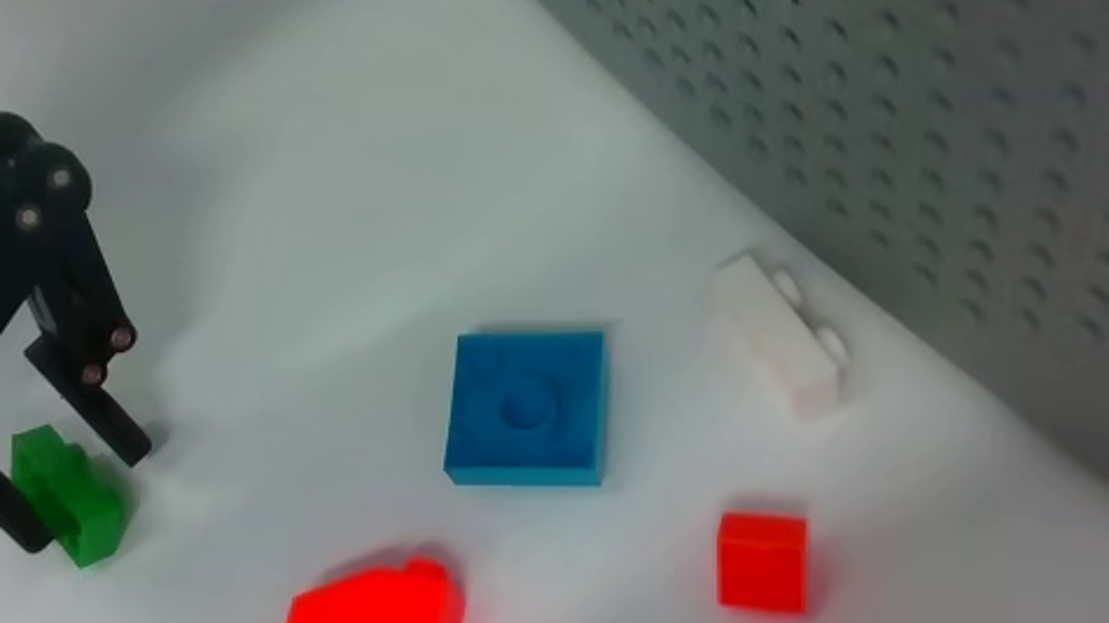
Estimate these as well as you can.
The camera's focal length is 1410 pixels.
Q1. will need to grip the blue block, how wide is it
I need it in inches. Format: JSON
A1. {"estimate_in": 1.3}

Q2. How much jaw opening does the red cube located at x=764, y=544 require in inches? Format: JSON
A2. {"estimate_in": 0.6}

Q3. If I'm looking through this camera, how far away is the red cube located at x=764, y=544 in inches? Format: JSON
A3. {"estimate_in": 10.6}

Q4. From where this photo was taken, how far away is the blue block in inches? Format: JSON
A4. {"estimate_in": 11.8}

